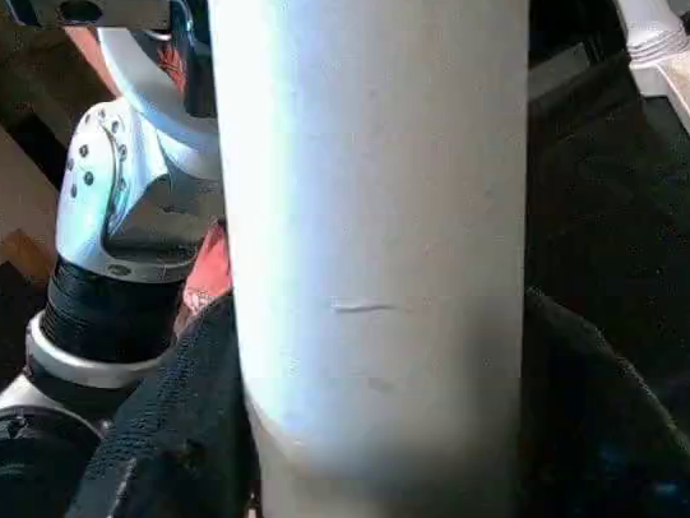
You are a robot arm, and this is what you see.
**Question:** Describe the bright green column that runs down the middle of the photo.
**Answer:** The column in the middle is not bright green; it is a pale white or silvery grey with a smooth surface and a small mark on it.

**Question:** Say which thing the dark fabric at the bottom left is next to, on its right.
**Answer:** The dark fabric is next to the large pale column in the middle of the photo.

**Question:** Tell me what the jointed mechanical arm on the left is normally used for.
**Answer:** A robot arm is normally used for moving and handling objects.

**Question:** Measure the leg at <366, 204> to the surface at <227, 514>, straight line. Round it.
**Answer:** 2 inches

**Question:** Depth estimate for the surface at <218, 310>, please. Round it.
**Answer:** 3 inches

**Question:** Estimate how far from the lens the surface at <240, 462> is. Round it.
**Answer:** 3 inches

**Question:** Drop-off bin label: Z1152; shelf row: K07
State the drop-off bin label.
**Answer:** The drop-off bin label is Z1152.

